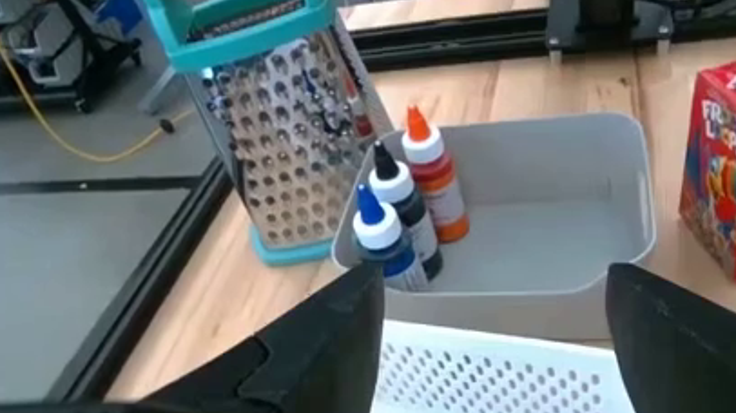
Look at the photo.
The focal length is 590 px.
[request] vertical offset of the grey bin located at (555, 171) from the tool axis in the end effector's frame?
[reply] 3.2 inches down.
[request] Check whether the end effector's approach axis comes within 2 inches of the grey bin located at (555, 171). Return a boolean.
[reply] False
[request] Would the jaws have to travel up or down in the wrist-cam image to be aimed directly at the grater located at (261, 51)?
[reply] Up.
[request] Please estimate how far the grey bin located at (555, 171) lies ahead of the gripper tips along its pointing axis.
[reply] About 13.0 inches.
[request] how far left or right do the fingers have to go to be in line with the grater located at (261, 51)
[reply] 5.2 inches to the left.
